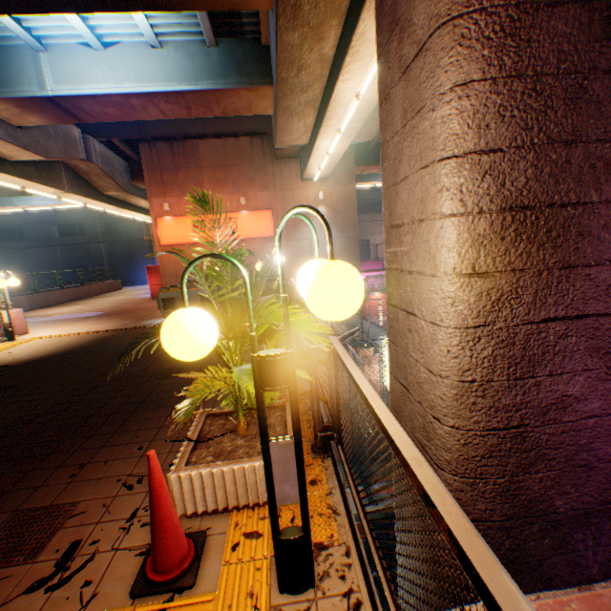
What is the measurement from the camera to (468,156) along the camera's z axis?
1993mm

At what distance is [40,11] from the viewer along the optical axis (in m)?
6.62

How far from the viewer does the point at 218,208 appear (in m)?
2.50

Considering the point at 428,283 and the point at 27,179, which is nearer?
the point at 428,283

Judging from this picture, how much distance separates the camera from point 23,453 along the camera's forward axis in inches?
143

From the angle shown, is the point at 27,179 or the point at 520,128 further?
the point at 27,179

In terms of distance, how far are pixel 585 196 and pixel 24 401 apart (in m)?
7.67

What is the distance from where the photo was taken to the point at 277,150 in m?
17.1

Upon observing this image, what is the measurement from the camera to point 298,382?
495cm

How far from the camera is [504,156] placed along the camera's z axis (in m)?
1.97

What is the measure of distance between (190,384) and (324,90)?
915cm

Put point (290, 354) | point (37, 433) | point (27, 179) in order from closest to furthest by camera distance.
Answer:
point (290, 354), point (37, 433), point (27, 179)

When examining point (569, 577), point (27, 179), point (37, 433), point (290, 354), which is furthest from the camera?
point (27, 179)

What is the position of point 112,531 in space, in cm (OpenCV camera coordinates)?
(-155, 182, 246)

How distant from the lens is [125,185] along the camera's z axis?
19625 millimetres

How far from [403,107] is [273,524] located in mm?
3169

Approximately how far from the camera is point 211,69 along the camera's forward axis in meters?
10.1

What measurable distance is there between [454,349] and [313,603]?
1850 millimetres

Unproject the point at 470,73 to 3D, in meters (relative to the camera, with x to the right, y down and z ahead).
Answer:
(1.03, -1.45, 1.91)

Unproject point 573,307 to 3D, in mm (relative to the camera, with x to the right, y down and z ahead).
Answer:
(1912, 17, 2182)

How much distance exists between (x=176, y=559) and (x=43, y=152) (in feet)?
54.7

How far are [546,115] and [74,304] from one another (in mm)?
24338

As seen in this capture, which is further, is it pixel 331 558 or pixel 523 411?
pixel 523 411
